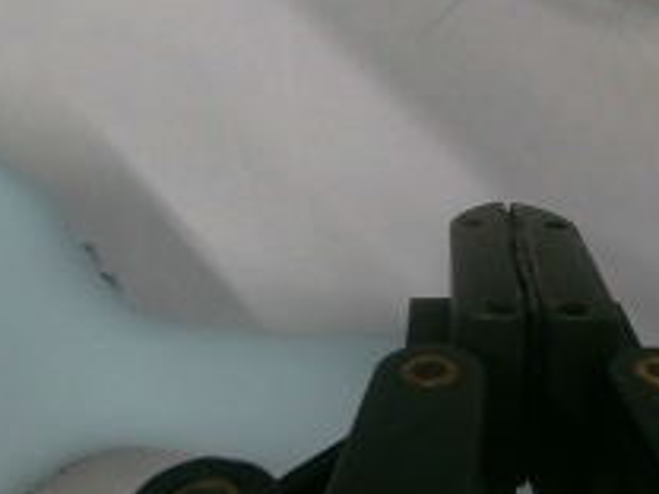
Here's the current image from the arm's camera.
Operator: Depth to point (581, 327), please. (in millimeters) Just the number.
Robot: 74
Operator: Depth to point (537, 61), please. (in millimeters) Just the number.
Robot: 143
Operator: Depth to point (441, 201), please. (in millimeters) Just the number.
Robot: 141
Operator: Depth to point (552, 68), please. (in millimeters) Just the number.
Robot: 142
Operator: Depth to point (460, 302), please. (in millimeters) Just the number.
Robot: 81
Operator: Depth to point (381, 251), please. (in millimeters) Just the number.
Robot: 142
